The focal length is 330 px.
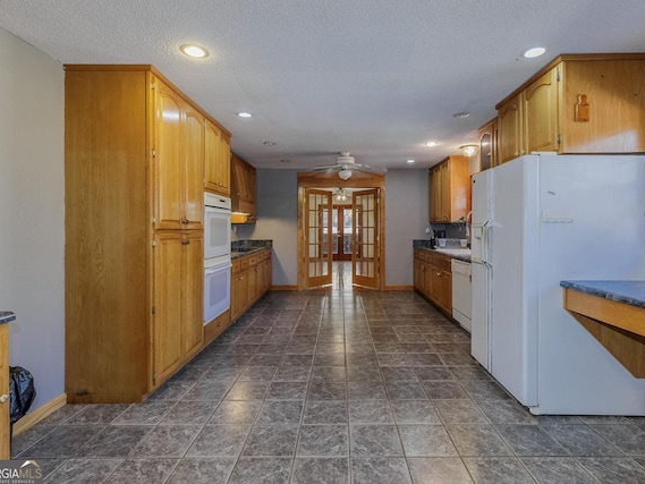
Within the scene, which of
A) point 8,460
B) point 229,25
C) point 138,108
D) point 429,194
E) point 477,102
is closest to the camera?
point 8,460

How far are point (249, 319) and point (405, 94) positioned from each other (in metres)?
3.33

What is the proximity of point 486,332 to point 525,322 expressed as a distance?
1.77ft

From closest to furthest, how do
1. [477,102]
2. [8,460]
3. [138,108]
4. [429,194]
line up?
1. [8,460]
2. [138,108]
3. [477,102]
4. [429,194]

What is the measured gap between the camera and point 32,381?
73.3 inches

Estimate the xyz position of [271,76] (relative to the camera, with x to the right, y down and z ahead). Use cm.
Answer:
(-38, -124, 249)

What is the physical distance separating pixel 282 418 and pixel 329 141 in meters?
3.28

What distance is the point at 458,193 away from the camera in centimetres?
520

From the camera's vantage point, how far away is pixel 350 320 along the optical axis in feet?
14.4

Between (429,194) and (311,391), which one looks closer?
(311,391)

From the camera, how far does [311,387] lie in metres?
2.54

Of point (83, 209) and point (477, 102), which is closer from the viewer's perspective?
point (83, 209)

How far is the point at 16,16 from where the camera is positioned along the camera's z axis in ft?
6.03

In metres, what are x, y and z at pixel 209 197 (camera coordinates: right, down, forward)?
(-1.10, -0.43, 3.29)

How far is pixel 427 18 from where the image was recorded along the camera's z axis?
5.82 ft

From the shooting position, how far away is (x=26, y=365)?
210 centimetres

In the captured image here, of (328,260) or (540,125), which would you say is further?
(328,260)

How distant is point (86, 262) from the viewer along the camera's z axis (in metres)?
2.37

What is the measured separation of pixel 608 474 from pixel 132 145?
3.35 meters

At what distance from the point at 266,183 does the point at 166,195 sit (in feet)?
13.4

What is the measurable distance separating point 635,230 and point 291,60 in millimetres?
2524

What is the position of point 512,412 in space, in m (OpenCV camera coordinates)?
(1.26, 1.13, 2.16)

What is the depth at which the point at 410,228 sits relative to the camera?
6383mm
